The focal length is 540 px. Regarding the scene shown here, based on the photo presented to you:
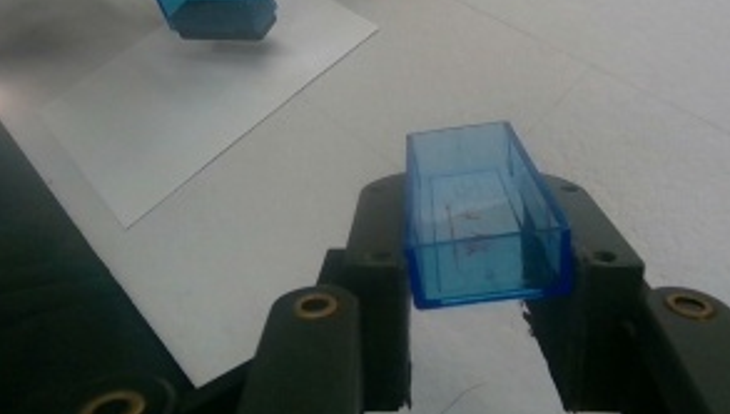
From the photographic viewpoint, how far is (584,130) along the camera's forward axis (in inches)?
8.18

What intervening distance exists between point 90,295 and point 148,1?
0.606ft

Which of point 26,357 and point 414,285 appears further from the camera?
point 26,357

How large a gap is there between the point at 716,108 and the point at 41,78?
0.330 meters

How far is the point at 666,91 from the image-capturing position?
0.682ft

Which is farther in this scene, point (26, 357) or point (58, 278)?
point (58, 278)

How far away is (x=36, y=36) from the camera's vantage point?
32.9 cm

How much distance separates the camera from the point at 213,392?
0.218 ft

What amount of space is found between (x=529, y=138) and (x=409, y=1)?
10.6 centimetres

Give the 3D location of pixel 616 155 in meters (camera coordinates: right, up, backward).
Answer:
(0.097, 0.020, -0.199)

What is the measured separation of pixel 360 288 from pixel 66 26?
325 millimetres

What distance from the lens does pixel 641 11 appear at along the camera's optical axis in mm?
232

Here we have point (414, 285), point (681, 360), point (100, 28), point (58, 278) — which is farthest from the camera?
point (100, 28)

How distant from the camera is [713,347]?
0.194ft

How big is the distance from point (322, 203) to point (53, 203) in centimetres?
12.7

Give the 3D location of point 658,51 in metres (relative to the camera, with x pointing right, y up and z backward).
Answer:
(0.127, 0.067, -0.219)

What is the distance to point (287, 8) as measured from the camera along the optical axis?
0.291 metres

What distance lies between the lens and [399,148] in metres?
0.225

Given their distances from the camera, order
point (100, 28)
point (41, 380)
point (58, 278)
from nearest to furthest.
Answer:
point (41, 380)
point (58, 278)
point (100, 28)

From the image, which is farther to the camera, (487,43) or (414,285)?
(487,43)

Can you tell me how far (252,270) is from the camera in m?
0.212

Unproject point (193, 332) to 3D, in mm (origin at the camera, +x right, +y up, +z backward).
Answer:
(-61, -45, -205)

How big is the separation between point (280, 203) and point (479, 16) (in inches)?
5.14
